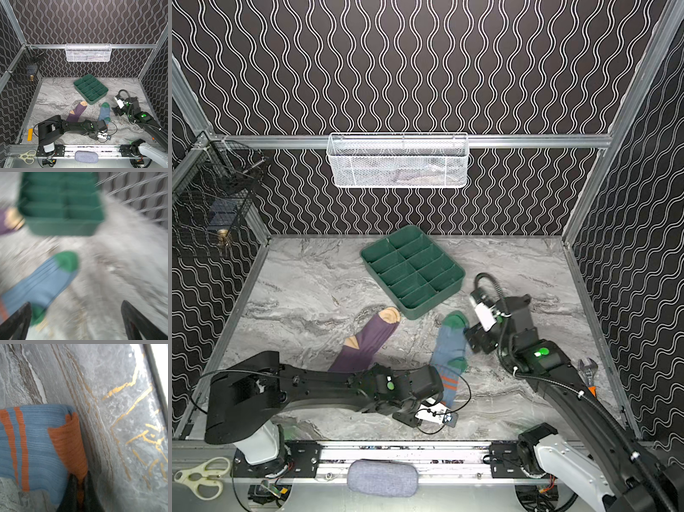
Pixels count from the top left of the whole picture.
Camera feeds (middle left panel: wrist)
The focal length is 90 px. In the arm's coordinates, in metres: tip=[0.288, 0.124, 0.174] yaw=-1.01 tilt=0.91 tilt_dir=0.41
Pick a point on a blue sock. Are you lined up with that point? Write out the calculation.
Blue sock: pixel (42, 285)
Spot straight below the gripper: (64, 303)
Offset right in the image ≈ -0.059 m
Offset up in the image ≈ 0.039 m
Image right, in the arm's axes = (cos(yaw), sin(yaw)) = (cos(-1.01), sin(-1.01)) = (0.532, -0.847)
Image up, in the arm's axes = (-sin(yaw), cos(yaw)) = (0.847, 0.532)
Move = offset right * image right + offset up * image up = -0.059 * (0.532, -0.847) + 0.039 * (0.847, 0.532) = (0.002, 0.071) m
Target = tip + move = (0.288, 0.124) + (0.002, 0.071) = (0.290, 0.195) m
Distance to move = sqrt(0.002^2 + 0.071^2) = 0.071 m
Lined up (within 0.02 m)? 0.071 >= 0.02, so no
